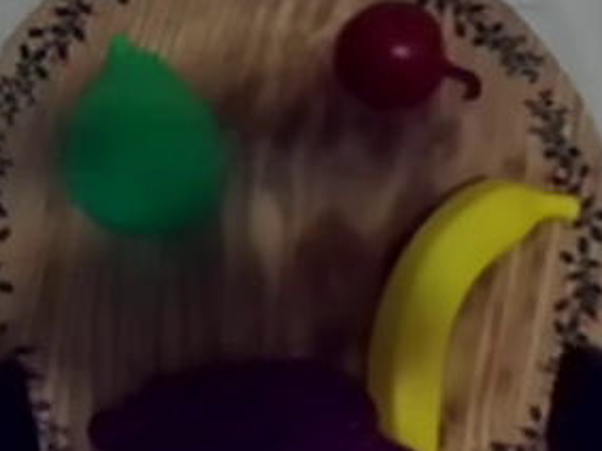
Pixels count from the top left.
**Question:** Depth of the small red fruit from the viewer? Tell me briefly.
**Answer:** It's 33.1 centimetres away.

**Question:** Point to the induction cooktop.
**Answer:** I can't spot any induction cooktop.

